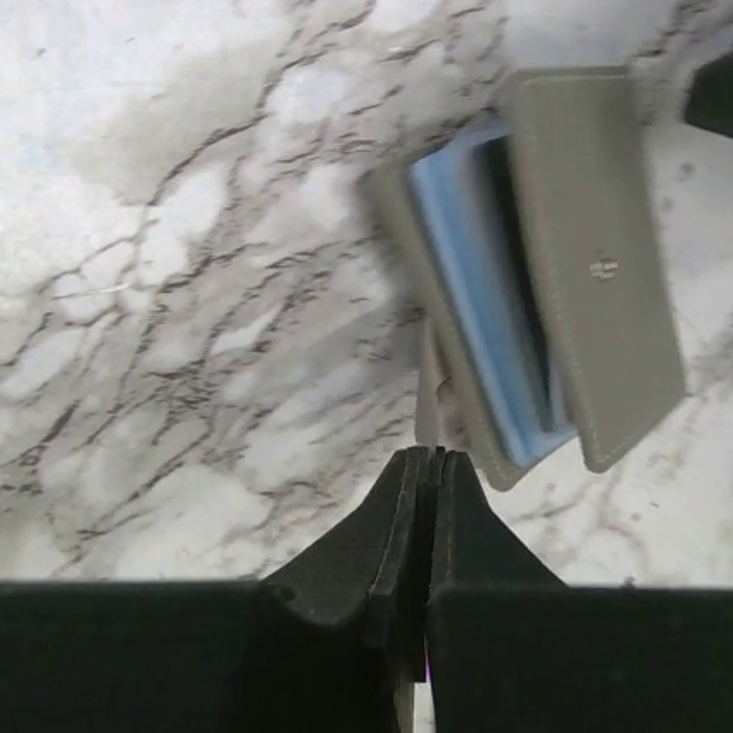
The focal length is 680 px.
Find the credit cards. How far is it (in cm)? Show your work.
Pixel: (478, 287)
Edges: (453, 140), (525, 469)
Apparent size = sqrt((525 - 453)^2 + (469 - 140)^2) = 337 px
True size ≈ 9.5 cm
Distance = focal length * true size / apparent size = 680 * 9.5 / 337 = 19.2 cm
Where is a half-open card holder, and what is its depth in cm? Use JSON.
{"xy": [587, 278], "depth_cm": 18.1}
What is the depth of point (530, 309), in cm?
19.1
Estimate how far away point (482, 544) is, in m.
0.091
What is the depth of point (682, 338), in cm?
24.5
